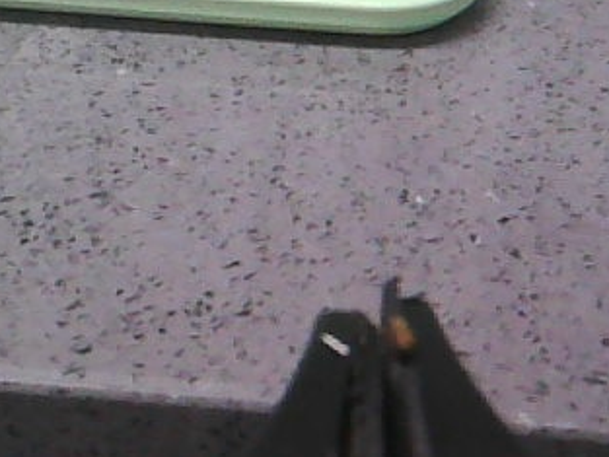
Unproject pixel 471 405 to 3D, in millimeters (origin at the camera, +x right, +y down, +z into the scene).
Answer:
(15, 16, 90)

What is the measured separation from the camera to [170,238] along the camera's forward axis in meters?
0.213

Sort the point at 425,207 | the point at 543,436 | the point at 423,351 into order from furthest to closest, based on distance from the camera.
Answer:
the point at 425,207 > the point at 543,436 > the point at 423,351

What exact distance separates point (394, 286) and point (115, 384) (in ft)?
0.191

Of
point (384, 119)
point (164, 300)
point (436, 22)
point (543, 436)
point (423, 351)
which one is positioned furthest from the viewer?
point (436, 22)

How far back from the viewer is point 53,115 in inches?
9.77

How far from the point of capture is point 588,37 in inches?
11.06

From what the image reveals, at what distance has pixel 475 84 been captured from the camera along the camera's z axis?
0.261m

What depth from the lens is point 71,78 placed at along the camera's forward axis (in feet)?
0.860

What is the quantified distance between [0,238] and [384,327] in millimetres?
129

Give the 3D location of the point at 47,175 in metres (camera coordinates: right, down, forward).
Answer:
(-0.060, -0.013, 0.230)

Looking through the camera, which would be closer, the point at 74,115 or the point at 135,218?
the point at 135,218

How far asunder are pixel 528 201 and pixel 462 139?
0.091ft

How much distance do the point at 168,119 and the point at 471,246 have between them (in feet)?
0.283

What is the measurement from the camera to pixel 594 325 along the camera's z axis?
0.194 m

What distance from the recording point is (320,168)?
23.3cm

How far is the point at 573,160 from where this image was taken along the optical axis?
235 mm

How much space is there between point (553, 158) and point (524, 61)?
0.154ft

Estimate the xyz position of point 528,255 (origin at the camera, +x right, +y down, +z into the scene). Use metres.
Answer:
(0.049, 0.006, 0.209)

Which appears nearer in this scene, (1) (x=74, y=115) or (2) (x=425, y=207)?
(2) (x=425, y=207)

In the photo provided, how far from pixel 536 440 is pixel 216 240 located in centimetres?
7.9

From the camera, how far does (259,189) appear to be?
0.742 ft

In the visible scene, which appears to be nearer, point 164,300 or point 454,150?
point 164,300
